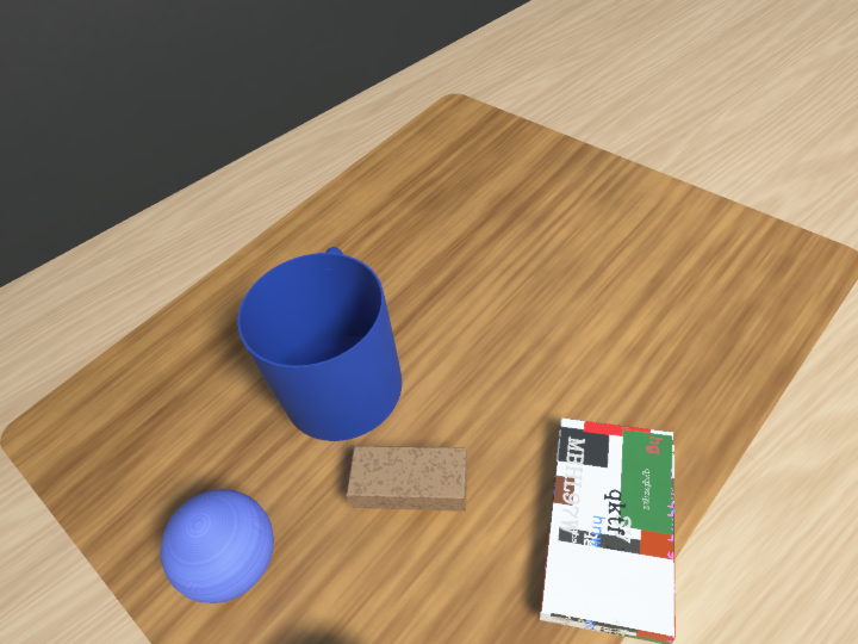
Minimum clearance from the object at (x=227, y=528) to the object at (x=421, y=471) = 1.9 inches
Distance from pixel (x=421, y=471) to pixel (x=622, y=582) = 5.2 inches
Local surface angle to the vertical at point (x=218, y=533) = 66°
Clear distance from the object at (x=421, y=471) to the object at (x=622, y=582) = 2.1 inches
